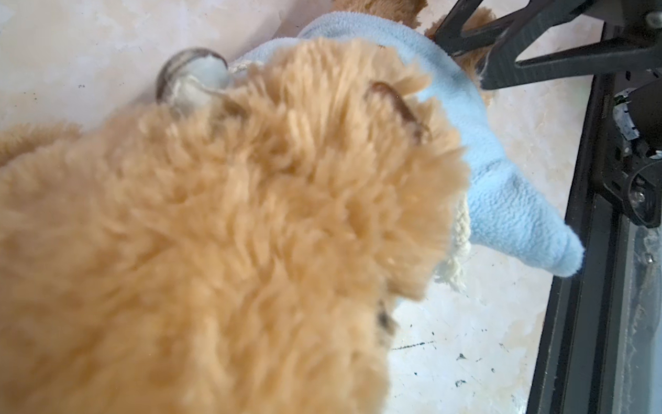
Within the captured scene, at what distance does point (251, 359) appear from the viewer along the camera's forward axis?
0.216 ft

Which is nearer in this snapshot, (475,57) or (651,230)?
(475,57)

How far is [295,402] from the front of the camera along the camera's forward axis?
2.63 inches

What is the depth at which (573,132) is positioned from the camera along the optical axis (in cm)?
38.3

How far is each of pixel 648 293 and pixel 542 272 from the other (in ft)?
0.35

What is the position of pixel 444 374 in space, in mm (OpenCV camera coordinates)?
(70, 99, 257)

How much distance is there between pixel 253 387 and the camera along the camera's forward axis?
6.5 cm

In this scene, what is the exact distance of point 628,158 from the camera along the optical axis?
0.38 meters

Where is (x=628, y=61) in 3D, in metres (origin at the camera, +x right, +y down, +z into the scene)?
(0.126, -0.060, 0.167)

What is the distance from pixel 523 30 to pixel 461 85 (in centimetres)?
3.5

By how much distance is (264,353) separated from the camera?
0.07 metres

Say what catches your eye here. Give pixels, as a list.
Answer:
- teddy bear (180, 276)

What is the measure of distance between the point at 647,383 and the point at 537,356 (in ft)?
0.33

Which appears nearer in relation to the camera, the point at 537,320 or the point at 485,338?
the point at 485,338

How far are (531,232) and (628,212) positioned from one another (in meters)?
0.27

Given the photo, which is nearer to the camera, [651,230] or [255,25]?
[255,25]

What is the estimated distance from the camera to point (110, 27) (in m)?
0.20

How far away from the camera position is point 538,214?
0.17m
